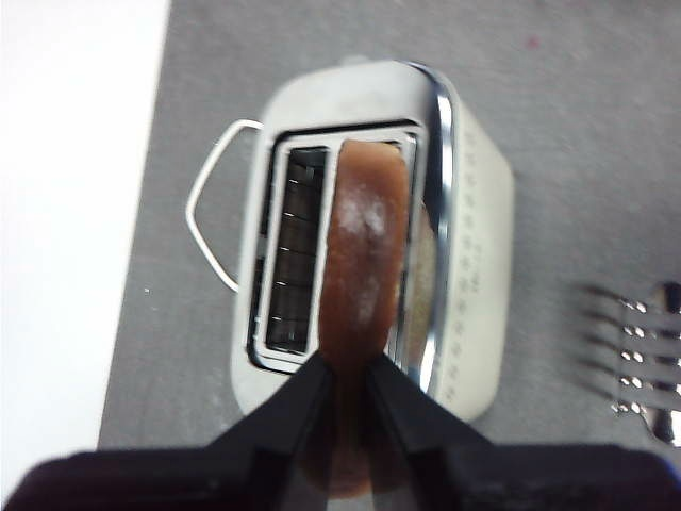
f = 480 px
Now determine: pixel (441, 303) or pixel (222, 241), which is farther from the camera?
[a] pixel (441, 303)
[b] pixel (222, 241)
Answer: [b]
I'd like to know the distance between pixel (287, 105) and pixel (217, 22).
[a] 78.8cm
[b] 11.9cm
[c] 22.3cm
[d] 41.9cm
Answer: [d]
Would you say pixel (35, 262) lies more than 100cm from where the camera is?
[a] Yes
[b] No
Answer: [b]
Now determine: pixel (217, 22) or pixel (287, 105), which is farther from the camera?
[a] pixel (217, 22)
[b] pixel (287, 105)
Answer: [a]
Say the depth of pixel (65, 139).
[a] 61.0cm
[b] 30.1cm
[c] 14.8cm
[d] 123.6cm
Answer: [a]
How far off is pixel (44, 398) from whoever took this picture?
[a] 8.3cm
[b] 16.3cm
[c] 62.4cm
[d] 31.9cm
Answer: [c]
